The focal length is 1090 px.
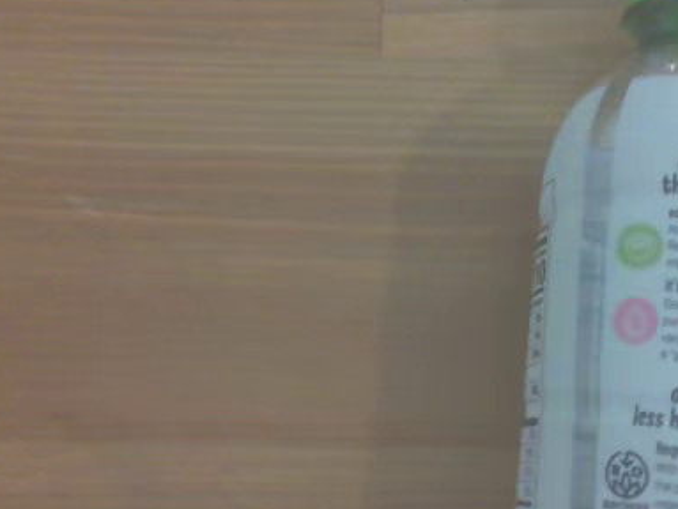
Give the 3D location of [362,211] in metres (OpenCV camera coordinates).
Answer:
(0.005, -0.010, 0.255)

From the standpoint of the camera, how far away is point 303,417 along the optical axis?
24.7cm

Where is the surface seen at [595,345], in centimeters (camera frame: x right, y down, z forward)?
(4.7, 1.7, 19.9)

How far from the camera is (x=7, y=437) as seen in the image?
0.249m

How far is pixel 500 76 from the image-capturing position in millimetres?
259

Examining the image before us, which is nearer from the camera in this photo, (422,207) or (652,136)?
(652,136)

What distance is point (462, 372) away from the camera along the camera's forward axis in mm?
247

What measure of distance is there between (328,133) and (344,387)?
0.060 meters

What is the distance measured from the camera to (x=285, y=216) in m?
0.255

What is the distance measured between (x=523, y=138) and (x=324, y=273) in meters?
0.057

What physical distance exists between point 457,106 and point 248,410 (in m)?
0.087

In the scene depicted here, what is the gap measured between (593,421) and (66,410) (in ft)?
0.396

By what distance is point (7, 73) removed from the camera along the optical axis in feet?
0.867

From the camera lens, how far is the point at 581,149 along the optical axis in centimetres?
21.3

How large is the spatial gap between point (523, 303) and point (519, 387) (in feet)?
0.064

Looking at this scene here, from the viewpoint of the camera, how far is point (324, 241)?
0.254m

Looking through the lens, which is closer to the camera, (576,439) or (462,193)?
(576,439)

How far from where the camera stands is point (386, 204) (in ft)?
0.836

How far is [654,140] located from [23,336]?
5.75 inches

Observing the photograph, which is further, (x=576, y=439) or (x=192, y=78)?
(x=192, y=78)

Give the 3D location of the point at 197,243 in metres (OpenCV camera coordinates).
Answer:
(-0.033, -0.003, 0.255)
